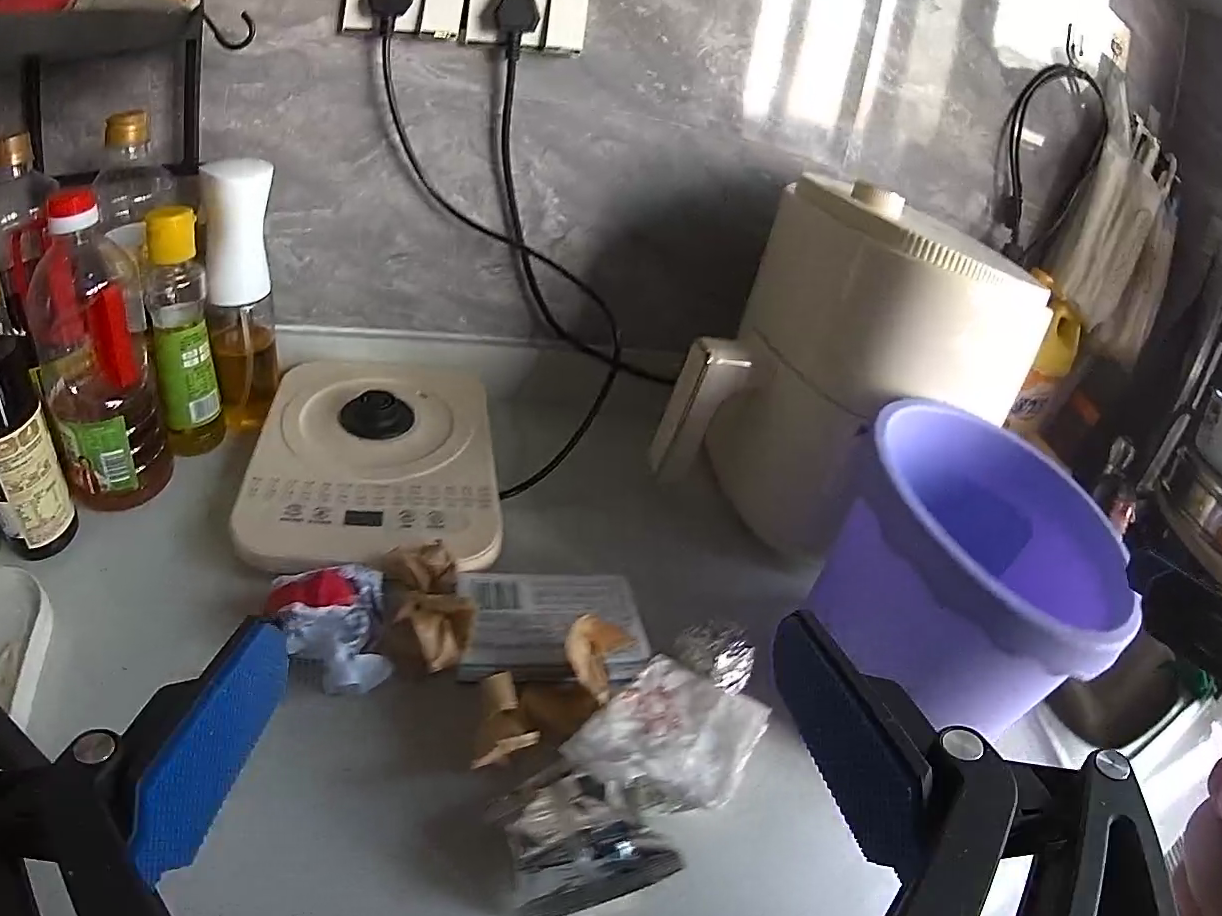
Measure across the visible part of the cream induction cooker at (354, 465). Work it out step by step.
True size ≈ 17.0 cm
Opposite edges: (248, 467), (493, 464)
Size in pixels = √((493 - 248)² + (467 - 464)²) = 245 px
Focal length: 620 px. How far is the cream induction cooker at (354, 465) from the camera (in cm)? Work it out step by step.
Depth = focal length · true size / size in pixels = 620 · 17.0 / 245 = 43.0 cm
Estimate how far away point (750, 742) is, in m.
0.276
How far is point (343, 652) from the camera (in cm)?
27.9
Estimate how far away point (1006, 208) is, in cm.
48.0
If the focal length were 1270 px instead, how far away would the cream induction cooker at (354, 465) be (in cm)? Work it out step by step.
Depth = focal length · true size / size in pixels = 1270 · 17.0 / 245 = 88.1 cm
